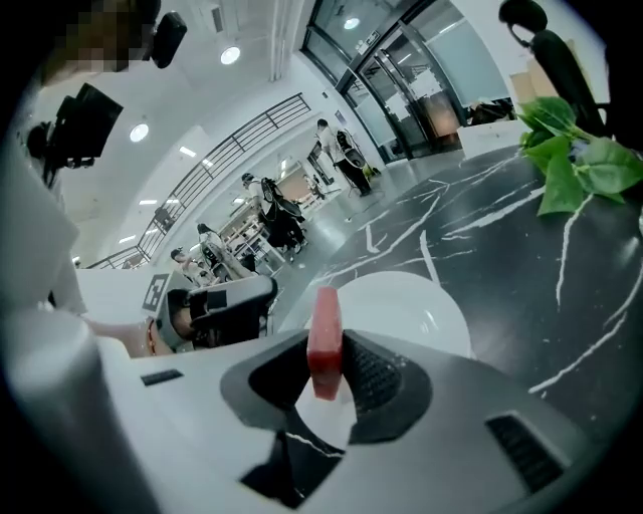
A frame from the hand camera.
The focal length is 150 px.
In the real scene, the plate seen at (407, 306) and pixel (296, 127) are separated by 5.2 meters, point to point.
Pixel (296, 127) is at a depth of 3.6 meters.
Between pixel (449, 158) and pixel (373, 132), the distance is 2.3 meters.
